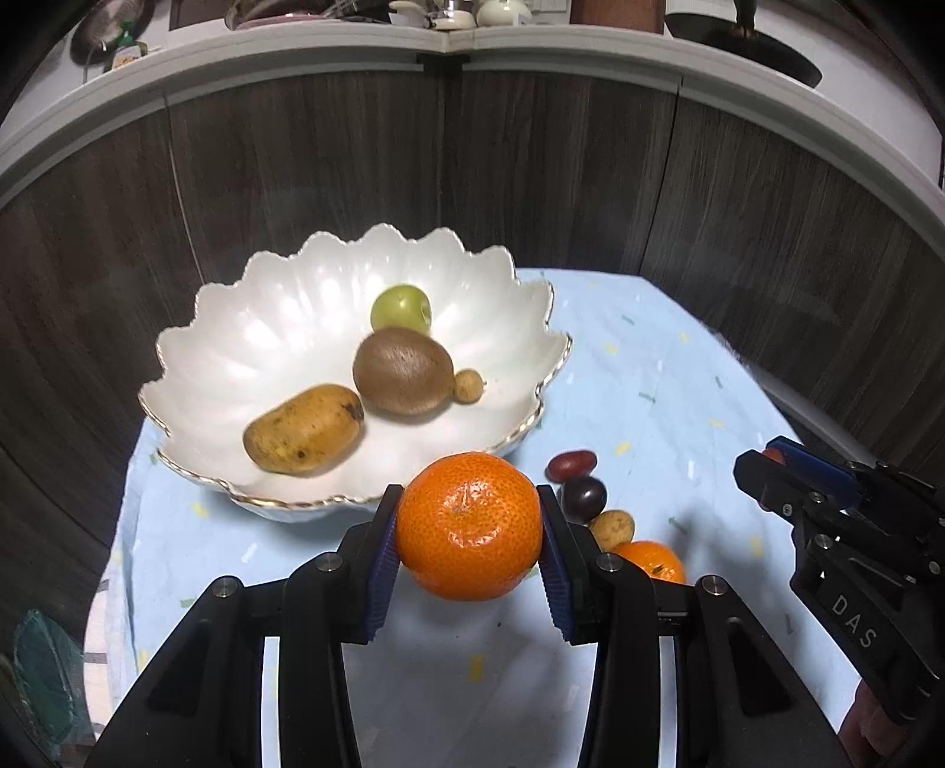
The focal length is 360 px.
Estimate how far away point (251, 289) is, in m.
0.27
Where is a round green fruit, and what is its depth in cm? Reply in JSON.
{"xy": [401, 308], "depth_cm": 25.6}
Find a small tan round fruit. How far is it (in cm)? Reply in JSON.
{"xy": [468, 386], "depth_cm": 23.4}
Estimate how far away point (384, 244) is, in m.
0.31
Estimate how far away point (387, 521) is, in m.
0.09
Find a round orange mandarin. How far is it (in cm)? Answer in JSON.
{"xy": [469, 526], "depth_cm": 8.8}
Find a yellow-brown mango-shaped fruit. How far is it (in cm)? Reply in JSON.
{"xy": [304, 437], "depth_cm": 18.0}
